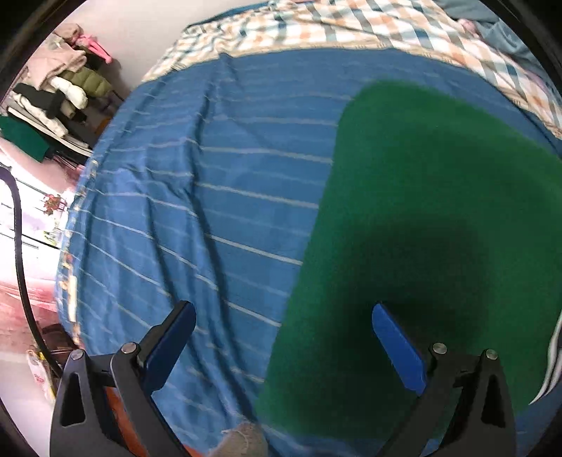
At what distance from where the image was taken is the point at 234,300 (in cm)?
22.2

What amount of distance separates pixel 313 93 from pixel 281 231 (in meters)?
0.232

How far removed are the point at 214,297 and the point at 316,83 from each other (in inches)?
13.90

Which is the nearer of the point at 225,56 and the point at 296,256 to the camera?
the point at 296,256

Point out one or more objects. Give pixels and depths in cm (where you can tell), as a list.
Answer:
- blue striped bed cover [210, 210]: 26.5 cm
- large green garment [421, 210]
- plaid sheet [351, 31]

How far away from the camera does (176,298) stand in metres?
0.243

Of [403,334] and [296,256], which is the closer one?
[403,334]

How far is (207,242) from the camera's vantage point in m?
0.253

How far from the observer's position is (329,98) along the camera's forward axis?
0.900ft

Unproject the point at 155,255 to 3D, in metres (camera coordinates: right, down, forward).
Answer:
(-0.179, 0.028, 0.270)

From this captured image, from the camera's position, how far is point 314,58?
32.0 cm

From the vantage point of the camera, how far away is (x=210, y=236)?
0.254 metres

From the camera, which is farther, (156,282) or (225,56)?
(225,56)

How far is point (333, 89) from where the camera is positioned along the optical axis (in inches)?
10.98

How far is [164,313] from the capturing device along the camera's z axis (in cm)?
23.9

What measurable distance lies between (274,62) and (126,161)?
385 millimetres

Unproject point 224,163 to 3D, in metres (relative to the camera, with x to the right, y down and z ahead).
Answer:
(-0.078, -0.099, 0.283)

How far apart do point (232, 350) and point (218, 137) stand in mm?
297
